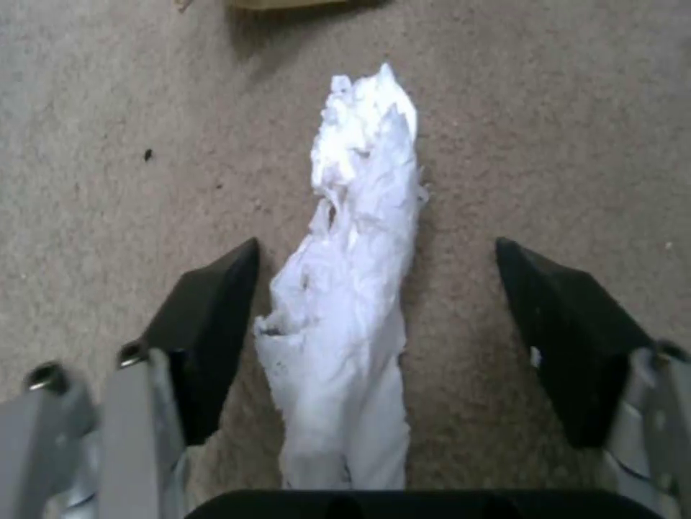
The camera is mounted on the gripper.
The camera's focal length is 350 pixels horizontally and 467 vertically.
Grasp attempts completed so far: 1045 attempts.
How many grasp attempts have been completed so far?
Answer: A total of 1045 grasp attempts have been completed so far.
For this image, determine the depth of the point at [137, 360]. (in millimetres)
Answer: about 78mm
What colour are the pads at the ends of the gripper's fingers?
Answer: Black
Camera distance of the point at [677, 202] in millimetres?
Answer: about 129mm
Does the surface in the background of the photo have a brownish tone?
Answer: Yes, it does.
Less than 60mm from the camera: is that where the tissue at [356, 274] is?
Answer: no
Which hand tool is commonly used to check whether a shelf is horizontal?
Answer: A spirit level
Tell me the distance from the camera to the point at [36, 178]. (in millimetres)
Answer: about 139mm
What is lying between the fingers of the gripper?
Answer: A white crumpled tissue
